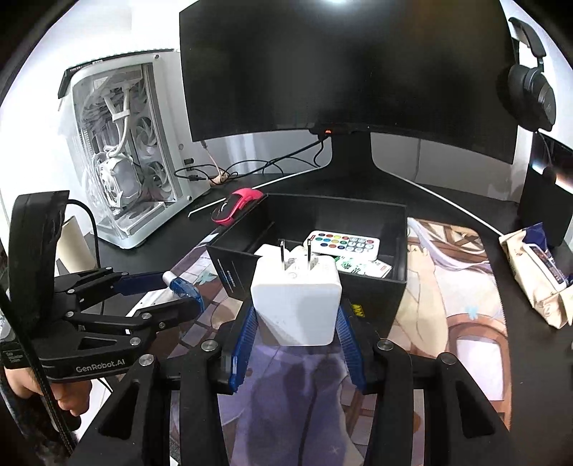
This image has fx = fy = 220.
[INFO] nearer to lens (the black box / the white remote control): The white remote control.
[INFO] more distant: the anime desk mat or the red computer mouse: The red computer mouse.
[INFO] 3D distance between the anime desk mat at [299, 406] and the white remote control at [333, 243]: 0.171 meters.
